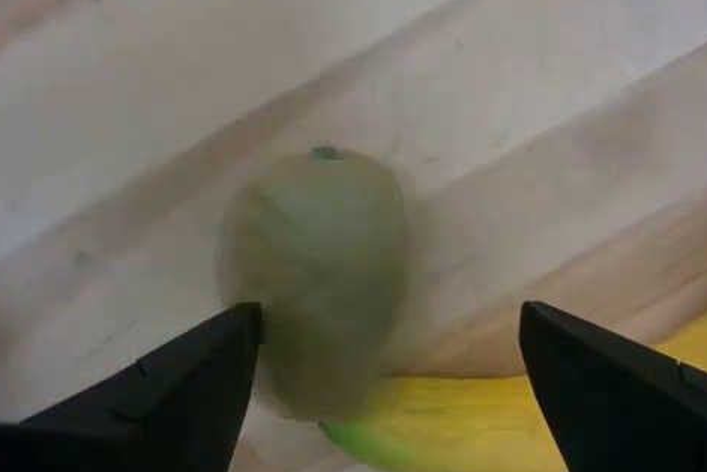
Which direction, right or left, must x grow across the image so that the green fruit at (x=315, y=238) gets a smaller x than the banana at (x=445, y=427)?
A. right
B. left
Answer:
A
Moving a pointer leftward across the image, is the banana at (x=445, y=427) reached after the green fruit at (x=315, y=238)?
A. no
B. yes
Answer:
A
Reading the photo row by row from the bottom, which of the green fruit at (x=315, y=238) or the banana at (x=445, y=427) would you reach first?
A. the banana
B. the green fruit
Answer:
A
